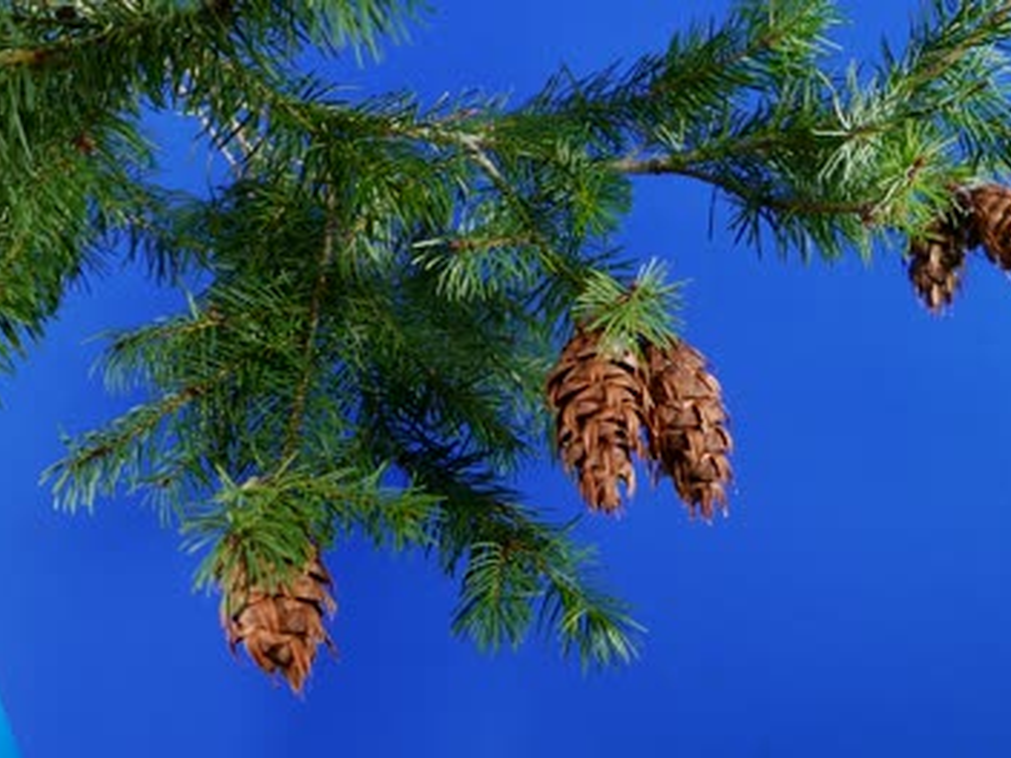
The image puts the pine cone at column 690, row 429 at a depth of 92.8 cm.
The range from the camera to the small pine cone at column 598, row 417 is 91.1 cm.
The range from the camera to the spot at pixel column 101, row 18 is 92.9 cm.
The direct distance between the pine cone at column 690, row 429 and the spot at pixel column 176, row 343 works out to 25.7 cm.
